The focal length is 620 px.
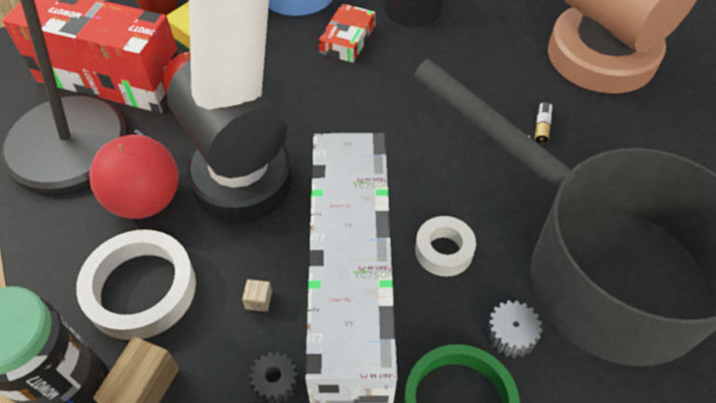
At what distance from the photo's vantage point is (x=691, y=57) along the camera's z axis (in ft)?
2.53

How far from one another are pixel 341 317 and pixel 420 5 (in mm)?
492

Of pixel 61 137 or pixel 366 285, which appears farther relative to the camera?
pixel 61 137

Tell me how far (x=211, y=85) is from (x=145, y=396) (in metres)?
0.26

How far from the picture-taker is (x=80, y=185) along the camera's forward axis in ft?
2.12

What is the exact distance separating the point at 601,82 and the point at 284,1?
1.306ft

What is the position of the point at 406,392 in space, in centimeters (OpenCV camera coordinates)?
(4.0, 15.6, 50.7)

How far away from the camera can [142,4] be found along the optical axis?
797 millimetres

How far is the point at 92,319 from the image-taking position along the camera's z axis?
1.783 ft

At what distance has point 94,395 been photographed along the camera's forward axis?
0.49 meters

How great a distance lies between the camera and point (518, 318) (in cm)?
54.8

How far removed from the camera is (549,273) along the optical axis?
0.54 meters

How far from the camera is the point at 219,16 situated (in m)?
0.47

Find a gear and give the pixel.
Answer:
[513,329]

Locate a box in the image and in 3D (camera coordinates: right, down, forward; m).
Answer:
[350, 289], at (-0.005, 0.060, 0.423)

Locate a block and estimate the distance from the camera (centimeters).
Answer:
(137,382), 49.2 centimeters

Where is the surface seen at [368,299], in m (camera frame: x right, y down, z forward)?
(0.007, 0.066, 0.419)

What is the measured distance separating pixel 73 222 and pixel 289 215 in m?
0.22
